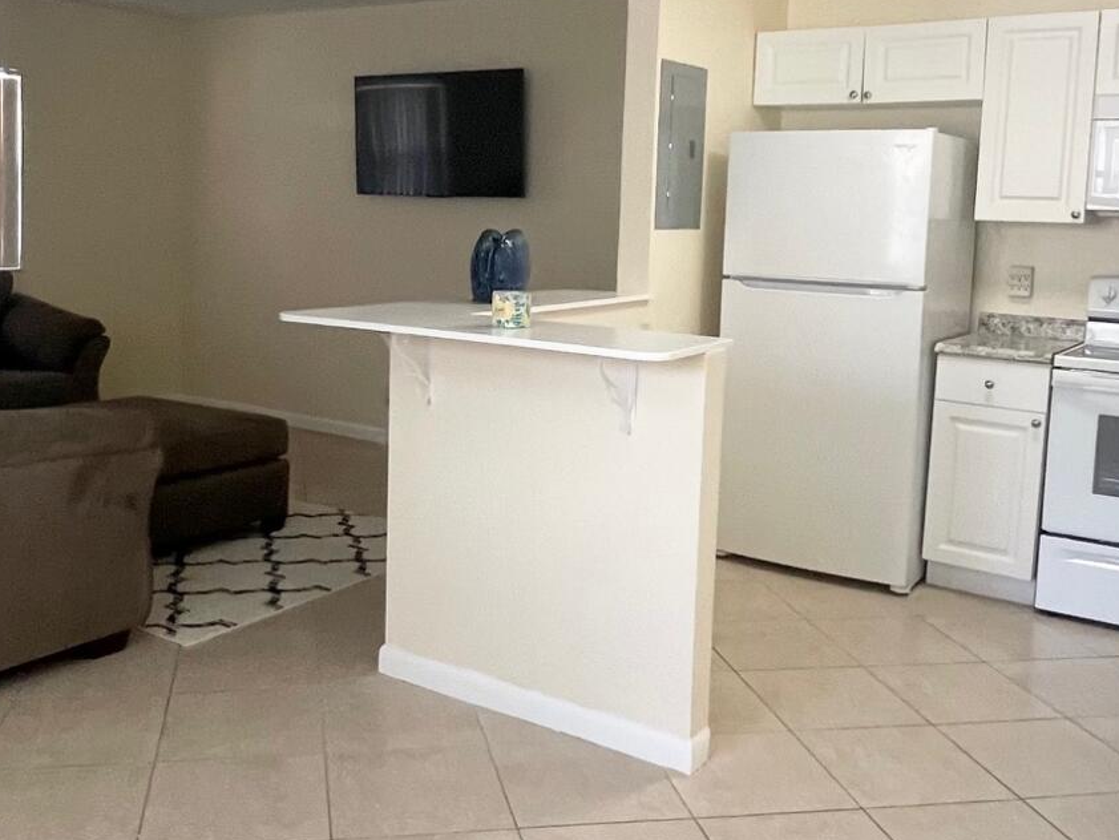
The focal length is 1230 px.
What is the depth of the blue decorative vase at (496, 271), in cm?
348.2
